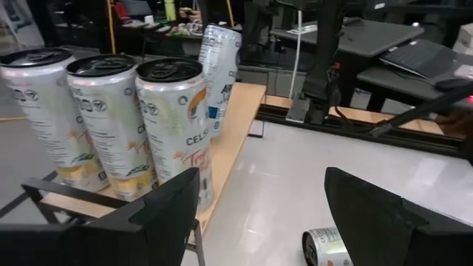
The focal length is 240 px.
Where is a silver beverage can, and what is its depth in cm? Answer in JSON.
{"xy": [171, 89], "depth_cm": 17.9}
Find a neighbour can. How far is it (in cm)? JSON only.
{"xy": [326, 253], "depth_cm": 32.7}
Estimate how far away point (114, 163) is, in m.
0.23
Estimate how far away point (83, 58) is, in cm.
21.1
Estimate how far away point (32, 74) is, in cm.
19.5
